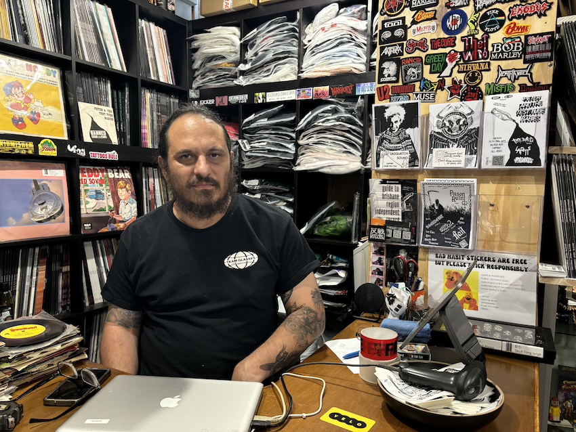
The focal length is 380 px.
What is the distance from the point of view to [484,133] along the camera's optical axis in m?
1.38

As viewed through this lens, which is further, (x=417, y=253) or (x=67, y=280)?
(x=67, y=280)

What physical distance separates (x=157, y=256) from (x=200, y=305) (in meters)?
0.24

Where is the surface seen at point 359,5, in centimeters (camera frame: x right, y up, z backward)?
(41, 120, -215)

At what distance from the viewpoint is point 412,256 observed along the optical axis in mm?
1557

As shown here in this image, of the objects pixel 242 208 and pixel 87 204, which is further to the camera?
pixel 87 204

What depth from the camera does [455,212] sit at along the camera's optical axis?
1451mm

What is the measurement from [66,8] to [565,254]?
8.37 ft

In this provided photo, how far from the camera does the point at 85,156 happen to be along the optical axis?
206cm

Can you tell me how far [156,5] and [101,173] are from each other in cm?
115

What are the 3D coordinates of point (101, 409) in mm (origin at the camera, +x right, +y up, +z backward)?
(-401, -417, -819)

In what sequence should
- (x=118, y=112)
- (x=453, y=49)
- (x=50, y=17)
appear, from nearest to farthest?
(x=453, y=49) < (x=50, y=17) < (x=118, y=112)

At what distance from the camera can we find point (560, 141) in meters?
1.37

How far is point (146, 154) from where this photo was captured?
7.93 ft

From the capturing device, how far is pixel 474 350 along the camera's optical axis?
104 centimetres

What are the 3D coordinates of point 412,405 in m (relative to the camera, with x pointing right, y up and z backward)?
(0.27, -0.41, -0.82)

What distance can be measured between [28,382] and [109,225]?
134 cm

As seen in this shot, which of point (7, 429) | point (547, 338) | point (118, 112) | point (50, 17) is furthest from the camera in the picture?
point (118, 112)

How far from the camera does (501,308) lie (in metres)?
1.39

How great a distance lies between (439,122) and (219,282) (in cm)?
102

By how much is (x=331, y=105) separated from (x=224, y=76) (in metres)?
0.86

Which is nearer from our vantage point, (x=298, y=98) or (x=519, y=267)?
(x=519, y=267)

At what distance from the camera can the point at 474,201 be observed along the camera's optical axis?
1.42 m
